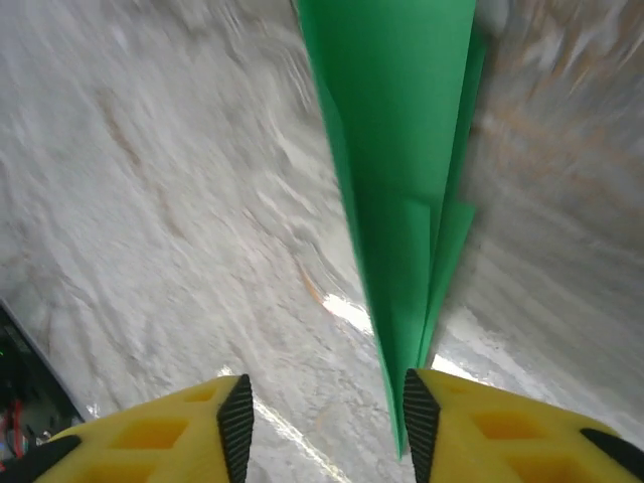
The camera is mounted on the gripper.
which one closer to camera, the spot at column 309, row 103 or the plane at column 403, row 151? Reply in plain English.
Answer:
The plane at column 403, row 151, by the look of it.
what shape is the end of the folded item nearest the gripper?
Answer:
It tapers to a narrow, sharp point.
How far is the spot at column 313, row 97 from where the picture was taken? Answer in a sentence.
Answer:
I'd say 15 cm.
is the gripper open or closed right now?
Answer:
It's open, with a gap between the two fingertips.
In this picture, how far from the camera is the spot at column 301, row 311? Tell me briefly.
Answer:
16 cm.
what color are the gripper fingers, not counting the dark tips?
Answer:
yellow-orange
